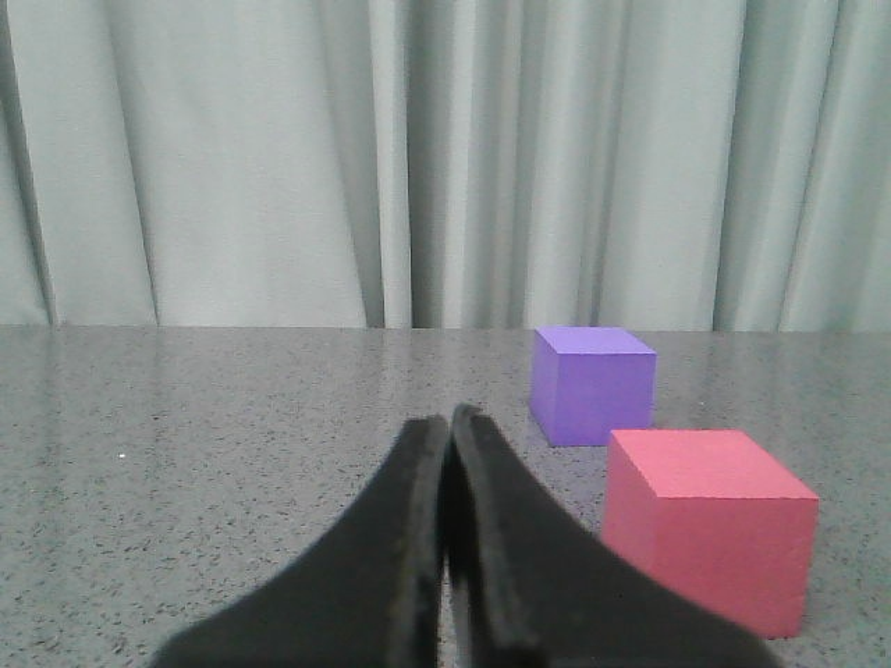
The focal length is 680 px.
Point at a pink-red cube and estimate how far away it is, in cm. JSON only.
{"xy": [706, 514], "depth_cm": 24.5}
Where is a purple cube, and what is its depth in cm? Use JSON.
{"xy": [592, 372], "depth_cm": 40.8}
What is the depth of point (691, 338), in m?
0.667
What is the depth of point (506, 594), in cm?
6.5
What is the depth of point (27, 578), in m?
0.282
